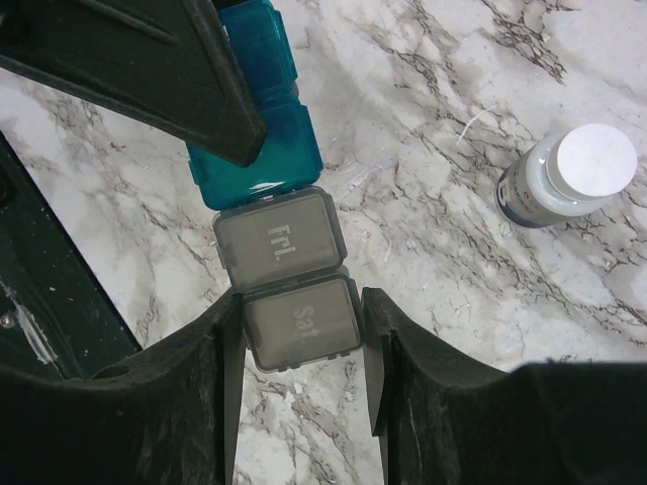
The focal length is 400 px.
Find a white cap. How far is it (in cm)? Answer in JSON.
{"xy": [591, 164], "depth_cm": 19.9}
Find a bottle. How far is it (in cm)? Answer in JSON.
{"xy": [571, 172], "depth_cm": 20.0}
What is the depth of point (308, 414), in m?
0.29
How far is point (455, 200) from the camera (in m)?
0.29
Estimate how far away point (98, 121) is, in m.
0.33
